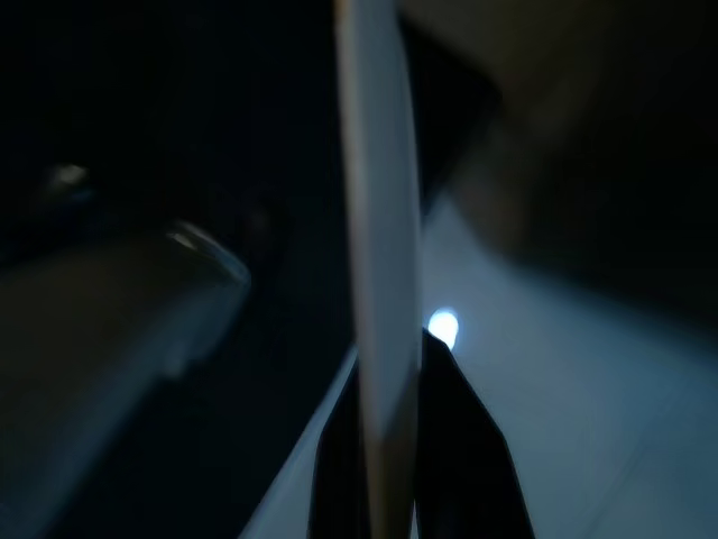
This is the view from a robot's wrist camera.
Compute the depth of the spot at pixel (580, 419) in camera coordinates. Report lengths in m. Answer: 0.805 metres.
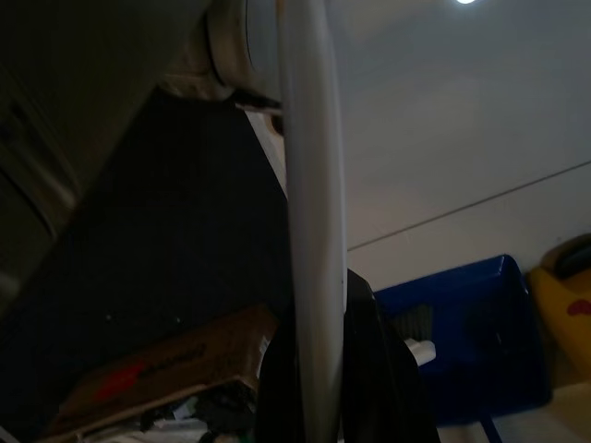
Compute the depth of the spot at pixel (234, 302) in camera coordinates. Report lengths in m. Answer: 0.751 metres.
